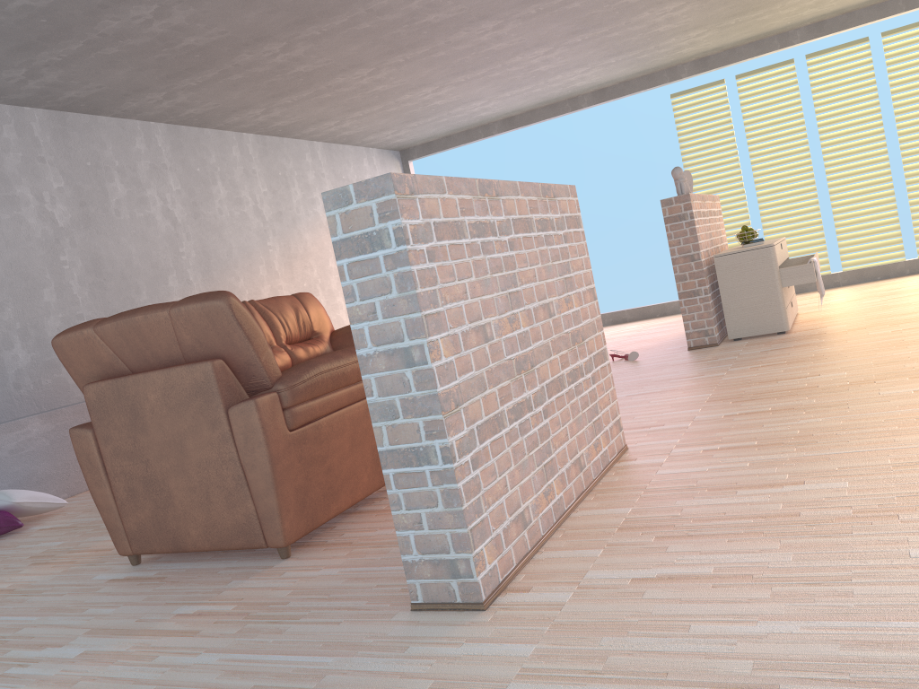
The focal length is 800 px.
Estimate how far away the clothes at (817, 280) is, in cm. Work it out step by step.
Edge pixels: (816, 254), (820, 306)
True size ≈ 35.7 cm
Size in pixels = √((820 − 816)² + (306 − 254)²) = 52 px
Distance = focal length × true size / size in pixels = 800 × 35.7 / 52 = 549.2 cm
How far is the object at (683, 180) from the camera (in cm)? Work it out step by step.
Edge pixels: (676, 166), (684, 194)
True size ≈ 20.9 cm
Size in pixels = √((684 − 676)² + (194 − 166)²) = 29 px
Distance = focal length × true size / size in pixels = 800 × 20.9 / 29 = 576.6 cm
